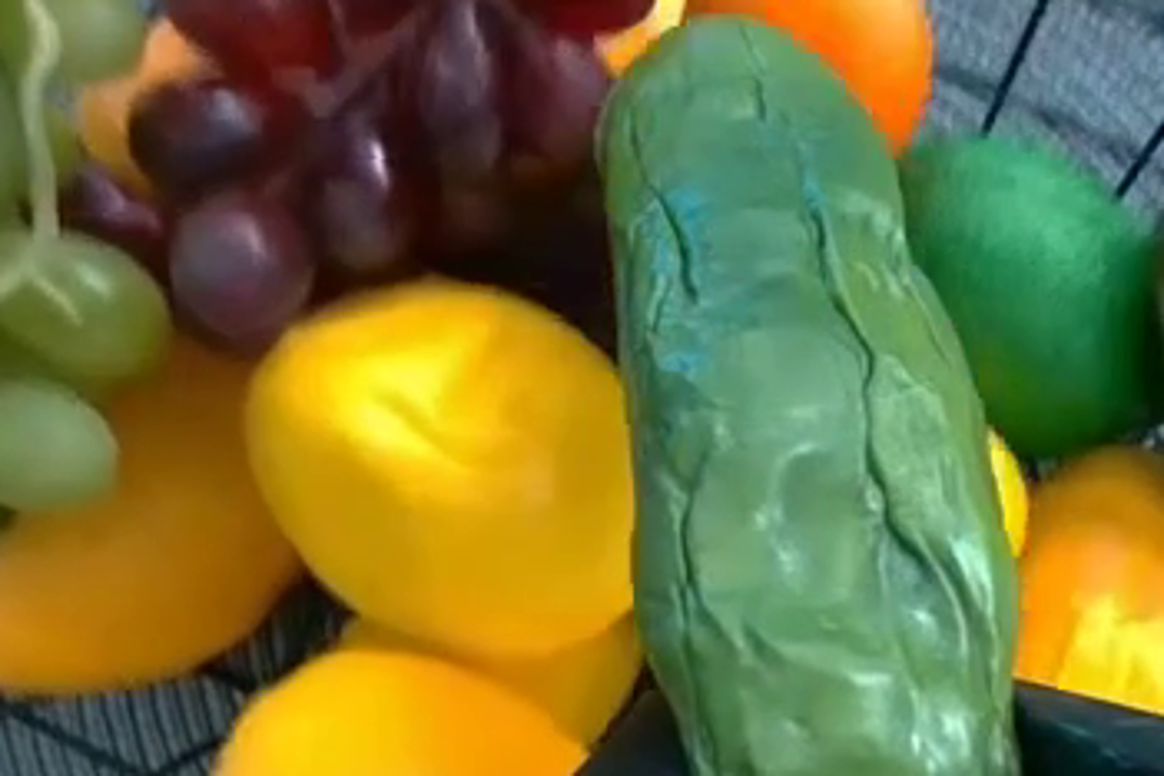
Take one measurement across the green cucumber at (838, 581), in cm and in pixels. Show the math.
True size ≈ 3.2 cm
Edges: (636, 598), (1013, 567)
Size in pixels = √((1013 - 636)² + (598 - 567)²) = 378 px
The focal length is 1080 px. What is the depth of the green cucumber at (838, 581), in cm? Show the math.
Depth = focal length × true size / size in pixels = 1080 × 3.2 / 378 = 9.1 cm
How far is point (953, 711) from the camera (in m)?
0.083
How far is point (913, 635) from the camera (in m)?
0.084
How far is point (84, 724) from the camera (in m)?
0.231
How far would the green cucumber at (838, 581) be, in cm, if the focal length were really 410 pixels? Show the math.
Depth = focal length × true size / size in pixels = 410 × 3.2 / 378 = 3.5 cm
